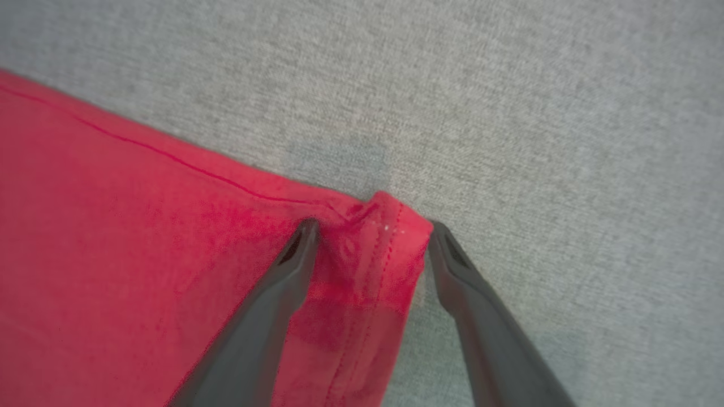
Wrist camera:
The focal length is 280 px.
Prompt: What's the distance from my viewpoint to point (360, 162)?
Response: 9.4 cm from the camera.

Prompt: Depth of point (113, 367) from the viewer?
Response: The depth is 10.1 cm.

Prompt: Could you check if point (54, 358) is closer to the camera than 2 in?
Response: no

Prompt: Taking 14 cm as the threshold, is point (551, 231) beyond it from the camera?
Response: no

